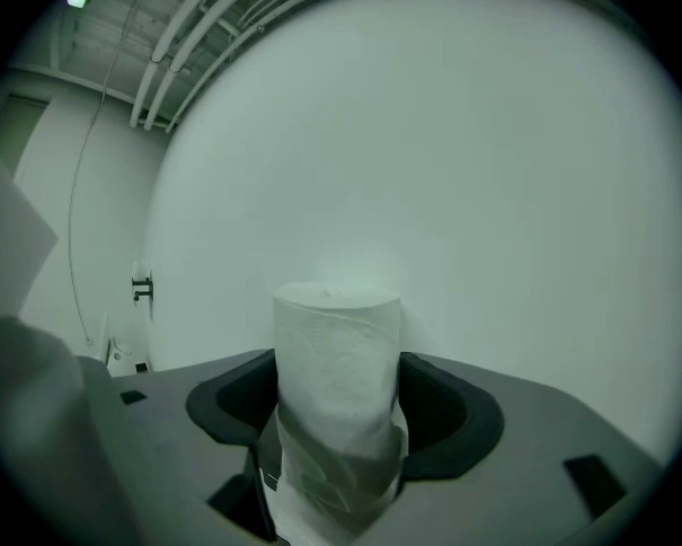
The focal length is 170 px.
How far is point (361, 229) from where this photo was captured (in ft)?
0.45

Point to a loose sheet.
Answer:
(322,499)

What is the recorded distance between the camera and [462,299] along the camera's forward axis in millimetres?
116

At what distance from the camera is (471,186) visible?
114 millimetres

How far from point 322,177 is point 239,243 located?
0.11m

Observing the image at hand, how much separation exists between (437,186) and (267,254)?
16.7 centimetres

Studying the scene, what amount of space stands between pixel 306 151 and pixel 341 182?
0.06 metres

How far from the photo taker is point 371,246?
0.13 metres

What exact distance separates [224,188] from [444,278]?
0.881ft

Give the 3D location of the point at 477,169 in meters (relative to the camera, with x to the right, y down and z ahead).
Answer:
(0.118, -0.088, 0.111)

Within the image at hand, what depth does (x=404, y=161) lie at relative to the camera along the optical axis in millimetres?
132

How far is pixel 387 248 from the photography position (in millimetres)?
130

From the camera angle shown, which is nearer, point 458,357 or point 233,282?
point 458,357

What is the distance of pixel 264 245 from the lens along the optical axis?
16.0 centimetres

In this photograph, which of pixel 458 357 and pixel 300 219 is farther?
pixel 300 219

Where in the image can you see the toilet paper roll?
(337, 359)

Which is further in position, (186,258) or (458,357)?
(186,258)

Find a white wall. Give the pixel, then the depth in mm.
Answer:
[481, 188], 111 mm

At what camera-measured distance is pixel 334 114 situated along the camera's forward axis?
150 millimetres

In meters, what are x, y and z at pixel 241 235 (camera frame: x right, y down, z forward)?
(-0.109, -0.042, 0.169)
